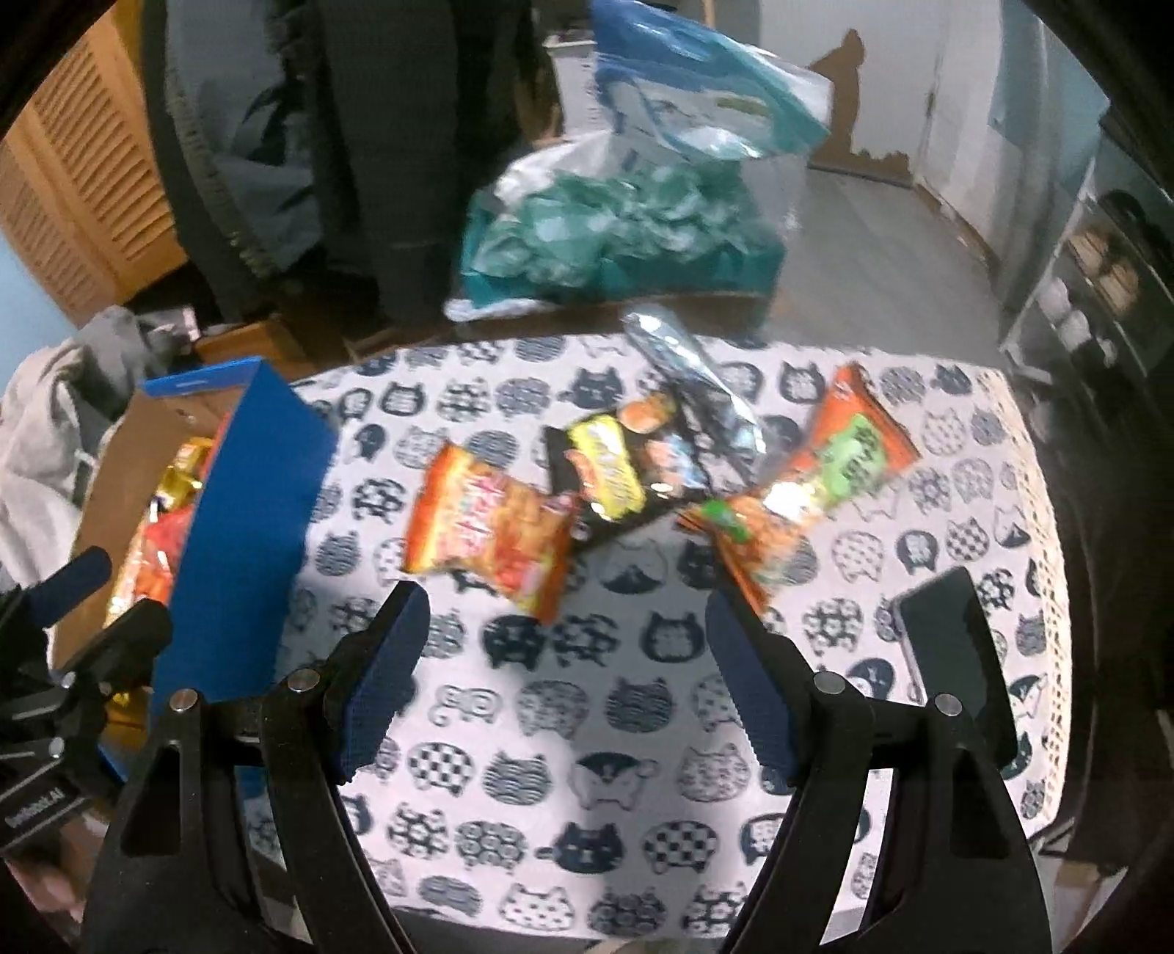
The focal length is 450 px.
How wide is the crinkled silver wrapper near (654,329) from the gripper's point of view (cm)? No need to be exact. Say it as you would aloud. Three centimetres
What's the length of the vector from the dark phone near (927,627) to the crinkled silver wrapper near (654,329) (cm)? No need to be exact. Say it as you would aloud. Twenty-eight centimetres
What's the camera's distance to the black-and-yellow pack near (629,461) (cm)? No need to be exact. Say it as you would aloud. Twenty-eight centimetres
